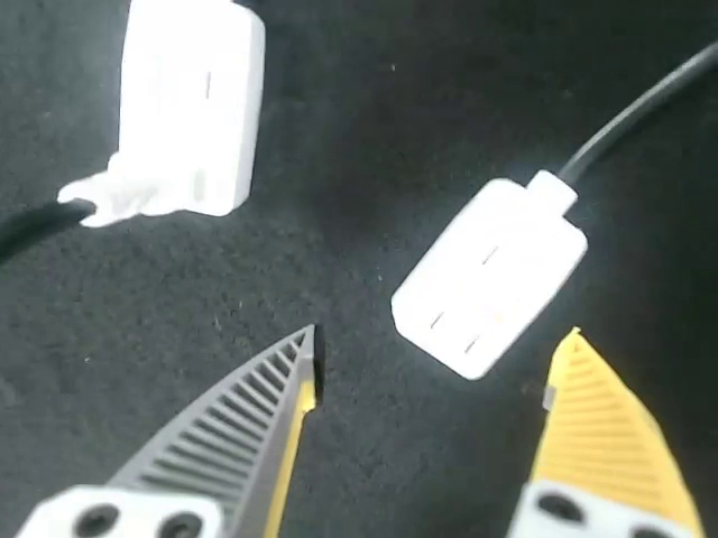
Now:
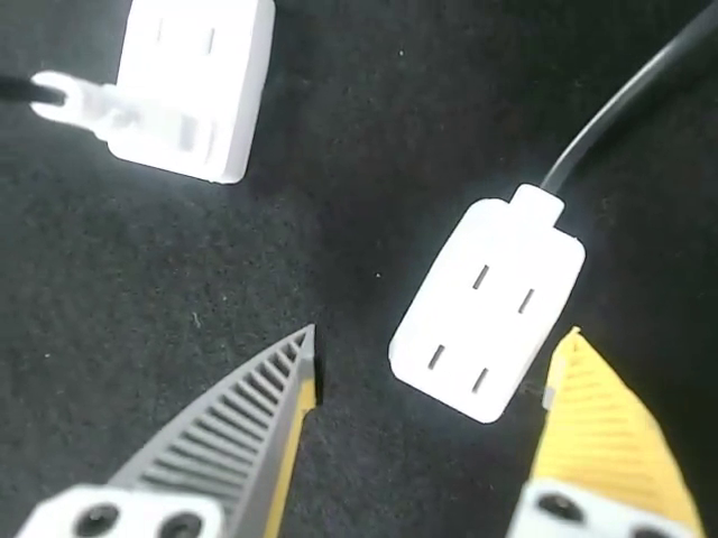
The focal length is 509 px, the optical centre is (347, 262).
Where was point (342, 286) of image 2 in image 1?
[348, 287]
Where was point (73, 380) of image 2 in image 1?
[114, 378]
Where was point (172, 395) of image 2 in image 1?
[203, 385]
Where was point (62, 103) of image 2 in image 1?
[94, 213]
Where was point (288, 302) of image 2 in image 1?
[299, 302]
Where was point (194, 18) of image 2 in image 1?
[188, 60]
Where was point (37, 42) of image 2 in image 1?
[26, 69]
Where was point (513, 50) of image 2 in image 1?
[504, 58]
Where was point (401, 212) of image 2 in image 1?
[398, 219]
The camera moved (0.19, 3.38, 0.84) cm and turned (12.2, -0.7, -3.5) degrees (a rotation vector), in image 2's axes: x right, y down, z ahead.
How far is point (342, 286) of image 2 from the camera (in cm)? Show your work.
Same point in image 1: (348, 287)
Lens distortion: small
Without the rotation = (348, 287) rotated by (-12.2, 0.7, 3.5) degrees = (349, 399)
Shift in y = 399 - 286 = 113 px
Pixels from centre = 399 - 262 = 137 px
Depth = (focal length * move down - pixels from centre * move ahead) / shift = (509 * 3.38 - 137 * 0.84) / 113 = (1720.42 - 115.08) / 113 = 1605.34 / 113 = 14.2 cm
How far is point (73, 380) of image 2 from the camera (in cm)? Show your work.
Same point in image 1: (114, 378)
Lens distortion: small
Without the rotation = (114, 378) rotated by (-12.2, 0.7, 3.5) degrees = (94, 483)
Shift in y = 483 - 380 = 103 px
Pixels from centre = 483 - 262 = 221 px
Depth = (focal length * move down - pixels from centre * move ahead) / shift = (509 * 3.38 - 221 * 0.84) / 103 = (1720.42 - 185.64) / 103 = 1534.78 / 103 = 14.9 cm
